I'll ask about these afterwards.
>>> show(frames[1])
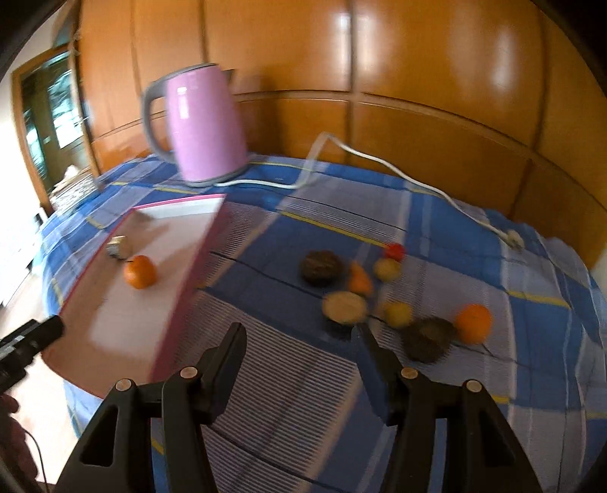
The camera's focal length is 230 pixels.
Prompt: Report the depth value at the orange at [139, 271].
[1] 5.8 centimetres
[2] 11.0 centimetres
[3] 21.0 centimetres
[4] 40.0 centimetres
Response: 3

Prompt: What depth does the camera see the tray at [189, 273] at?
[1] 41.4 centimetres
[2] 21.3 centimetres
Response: 2

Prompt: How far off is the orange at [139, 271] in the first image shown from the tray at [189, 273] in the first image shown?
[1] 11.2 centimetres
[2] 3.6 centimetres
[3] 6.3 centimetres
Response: 3

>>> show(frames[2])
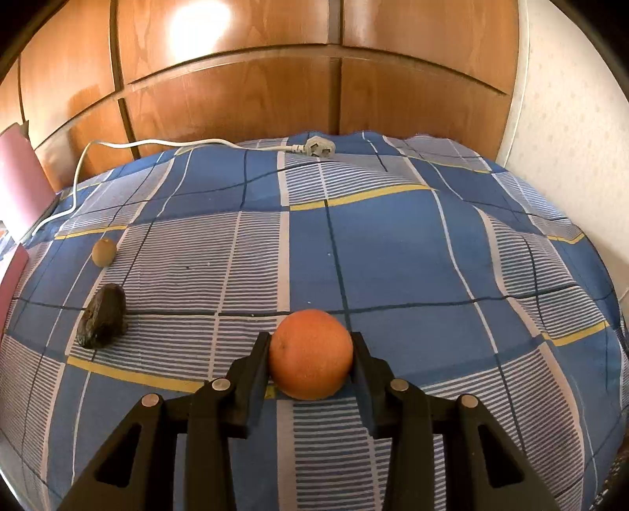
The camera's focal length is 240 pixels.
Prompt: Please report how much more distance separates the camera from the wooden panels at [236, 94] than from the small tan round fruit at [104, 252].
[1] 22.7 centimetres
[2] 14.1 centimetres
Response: 2

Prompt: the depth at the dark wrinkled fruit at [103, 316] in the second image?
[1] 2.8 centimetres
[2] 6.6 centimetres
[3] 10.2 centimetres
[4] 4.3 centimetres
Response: 3

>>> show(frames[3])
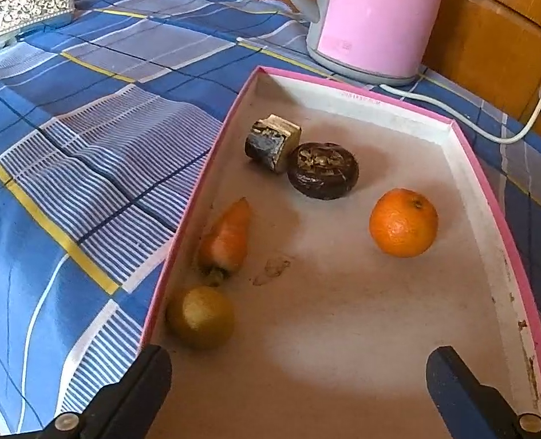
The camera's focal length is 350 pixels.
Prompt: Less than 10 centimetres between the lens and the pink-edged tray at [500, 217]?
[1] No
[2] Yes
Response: 1

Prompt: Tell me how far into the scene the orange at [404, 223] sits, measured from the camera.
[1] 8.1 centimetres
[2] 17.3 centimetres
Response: 2

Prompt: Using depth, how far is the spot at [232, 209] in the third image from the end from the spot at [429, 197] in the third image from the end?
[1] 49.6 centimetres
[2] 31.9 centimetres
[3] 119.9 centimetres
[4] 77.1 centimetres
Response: 2

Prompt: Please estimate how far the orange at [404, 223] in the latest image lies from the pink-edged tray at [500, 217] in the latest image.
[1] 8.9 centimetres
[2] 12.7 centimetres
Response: 1

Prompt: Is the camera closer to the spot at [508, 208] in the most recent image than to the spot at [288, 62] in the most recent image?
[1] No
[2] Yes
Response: 2

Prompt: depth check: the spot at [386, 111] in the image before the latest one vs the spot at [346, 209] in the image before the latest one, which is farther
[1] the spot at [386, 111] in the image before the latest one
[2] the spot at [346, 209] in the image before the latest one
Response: 1

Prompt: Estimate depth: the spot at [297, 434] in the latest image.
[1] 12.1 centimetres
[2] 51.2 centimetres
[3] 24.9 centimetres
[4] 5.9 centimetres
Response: 1

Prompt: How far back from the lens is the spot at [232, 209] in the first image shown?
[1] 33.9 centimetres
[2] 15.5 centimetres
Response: 1

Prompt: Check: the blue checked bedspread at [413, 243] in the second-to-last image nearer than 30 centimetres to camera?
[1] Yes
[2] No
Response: 1

